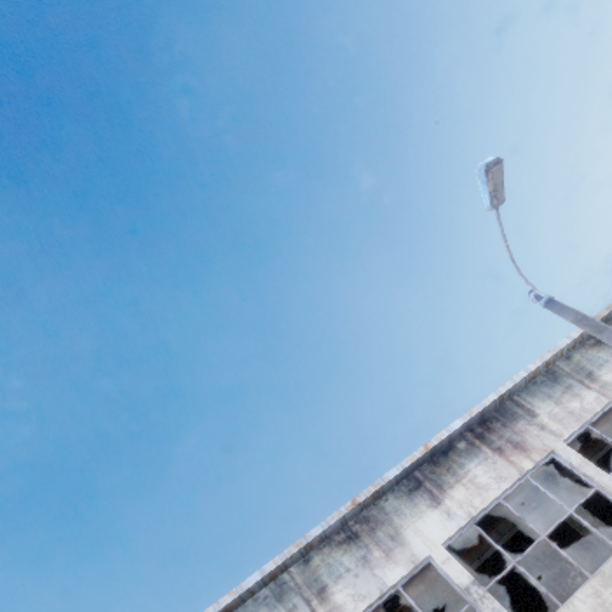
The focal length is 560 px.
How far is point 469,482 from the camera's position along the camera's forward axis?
41.3 feet

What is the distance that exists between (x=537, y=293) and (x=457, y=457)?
15.9 feet

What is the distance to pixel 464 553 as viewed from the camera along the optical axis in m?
14.0

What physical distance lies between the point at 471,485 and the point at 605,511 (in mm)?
18544

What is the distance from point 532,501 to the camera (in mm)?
14720

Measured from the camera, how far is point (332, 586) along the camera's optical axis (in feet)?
37.5

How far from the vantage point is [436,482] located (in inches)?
505

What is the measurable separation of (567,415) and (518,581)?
12.6 m

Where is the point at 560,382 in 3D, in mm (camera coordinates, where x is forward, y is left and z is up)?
(14259, -6929, -2136)

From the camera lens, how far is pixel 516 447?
13.0 meters

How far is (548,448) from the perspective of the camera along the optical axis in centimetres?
1276

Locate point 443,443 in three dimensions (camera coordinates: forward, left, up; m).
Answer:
(13.38, -3.50, -3.54)

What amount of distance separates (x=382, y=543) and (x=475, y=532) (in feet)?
24.1

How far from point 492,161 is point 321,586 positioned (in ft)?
30.6

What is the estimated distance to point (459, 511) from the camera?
39.6 feet

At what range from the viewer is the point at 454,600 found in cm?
1971

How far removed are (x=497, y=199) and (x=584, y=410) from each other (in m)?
6.56

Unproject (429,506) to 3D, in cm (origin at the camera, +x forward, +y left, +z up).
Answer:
(1235, -294, -479)
